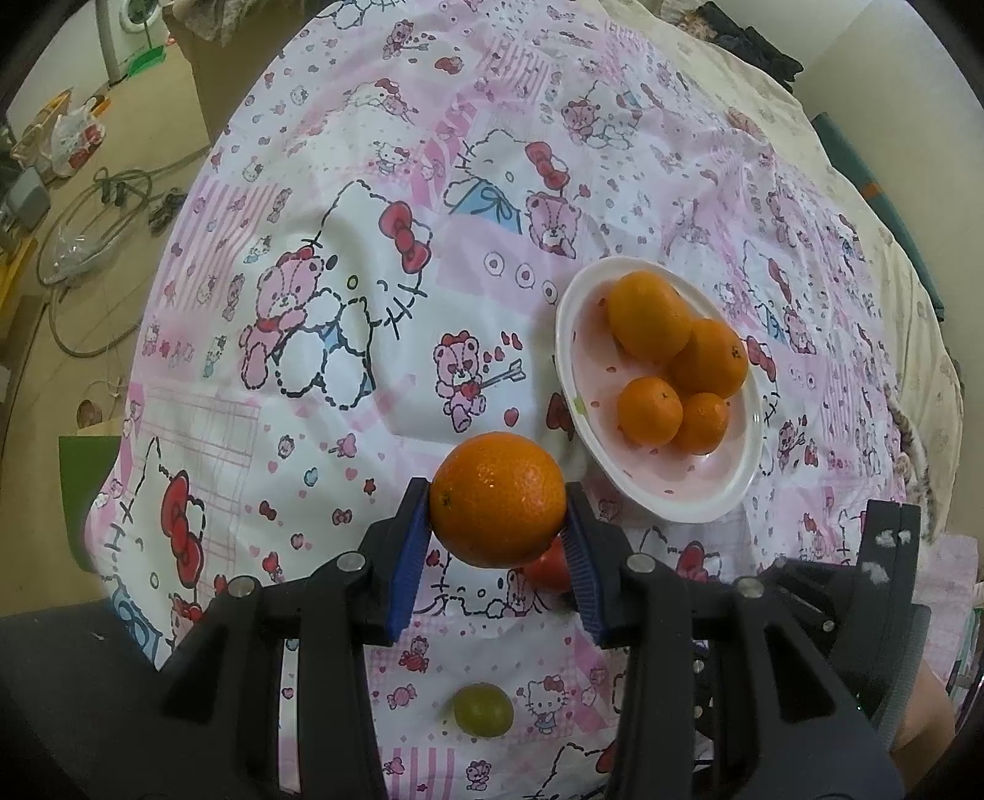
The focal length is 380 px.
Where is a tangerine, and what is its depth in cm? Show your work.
Pixel: (497, 490)
Endpoints: (429, 500), (566, 500)
Size in pixels = 566 - 429 = 137 px
True size ≈ 3.9 cm
Distance = focal length · true size / size in pixels = 380 · 3.9 / 137 = 10.8 cm
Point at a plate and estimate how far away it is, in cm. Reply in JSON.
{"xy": [678, 487], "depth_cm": 22.8}
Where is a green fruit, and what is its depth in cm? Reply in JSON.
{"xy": [483, 709], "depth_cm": 13.8}
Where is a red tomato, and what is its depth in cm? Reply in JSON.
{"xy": [548, 573], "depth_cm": 17.6}
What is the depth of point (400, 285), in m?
0.197
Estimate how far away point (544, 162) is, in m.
0.275
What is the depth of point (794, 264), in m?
0.371
